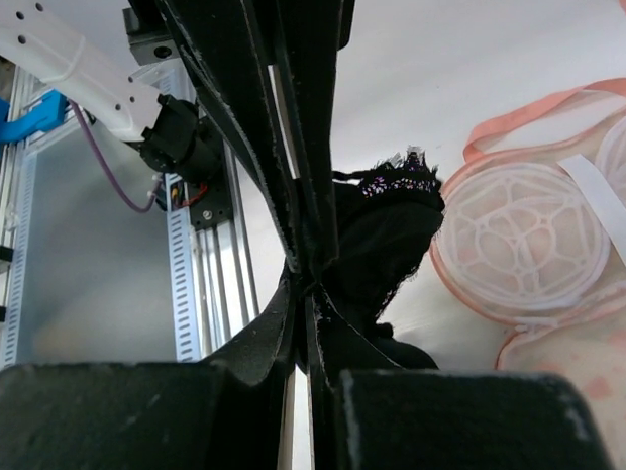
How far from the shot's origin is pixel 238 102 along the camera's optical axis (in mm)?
95

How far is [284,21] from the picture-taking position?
89mm

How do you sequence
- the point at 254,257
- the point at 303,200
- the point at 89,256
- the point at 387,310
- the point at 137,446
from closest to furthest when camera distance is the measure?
1. the point at 137,446
2. the point at 303,200
3. the point at 387,310
4. the point at 254,257
5. the point at 89,256

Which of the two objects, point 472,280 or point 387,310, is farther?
point 387,310

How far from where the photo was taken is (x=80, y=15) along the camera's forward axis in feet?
2.188

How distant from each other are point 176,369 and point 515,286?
39.9 cm

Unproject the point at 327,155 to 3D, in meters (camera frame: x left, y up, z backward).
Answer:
(-0.004, 0.022, -0.107)

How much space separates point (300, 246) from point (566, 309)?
327 millimetres

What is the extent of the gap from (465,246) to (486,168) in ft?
0.291

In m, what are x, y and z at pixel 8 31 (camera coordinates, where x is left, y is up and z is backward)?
(0.268, 0.179, -0.345)

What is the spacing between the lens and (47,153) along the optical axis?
0.830 m

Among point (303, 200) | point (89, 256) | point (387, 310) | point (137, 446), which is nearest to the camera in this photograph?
point (137, 446)

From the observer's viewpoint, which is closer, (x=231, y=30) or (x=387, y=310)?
(x=231, y=30)

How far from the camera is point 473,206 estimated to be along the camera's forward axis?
421 millimetres

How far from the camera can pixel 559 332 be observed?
1.183ft

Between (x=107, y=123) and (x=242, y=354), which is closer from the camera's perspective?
(x=242, y=354)

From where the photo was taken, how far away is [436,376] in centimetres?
3.4

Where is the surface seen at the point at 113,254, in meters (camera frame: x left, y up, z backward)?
(0.328, -0.031, -0.646)

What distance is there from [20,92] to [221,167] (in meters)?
0.730

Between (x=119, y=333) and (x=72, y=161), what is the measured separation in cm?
40.4

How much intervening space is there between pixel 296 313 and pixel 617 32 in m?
0.519

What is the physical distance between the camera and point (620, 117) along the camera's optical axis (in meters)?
0.389

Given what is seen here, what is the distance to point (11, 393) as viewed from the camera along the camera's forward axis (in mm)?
32
